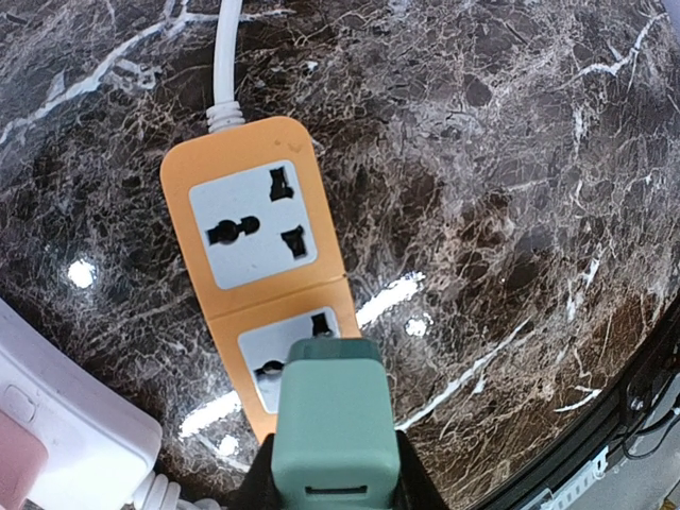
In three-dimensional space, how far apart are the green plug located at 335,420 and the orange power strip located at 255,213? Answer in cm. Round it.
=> 7
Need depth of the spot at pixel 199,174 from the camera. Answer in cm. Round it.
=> 10
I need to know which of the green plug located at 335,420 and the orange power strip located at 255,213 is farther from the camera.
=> orange power strip
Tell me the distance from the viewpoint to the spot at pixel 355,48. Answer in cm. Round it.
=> 14
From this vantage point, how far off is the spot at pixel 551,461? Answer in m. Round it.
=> 0.22
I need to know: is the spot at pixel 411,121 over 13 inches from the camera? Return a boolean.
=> false
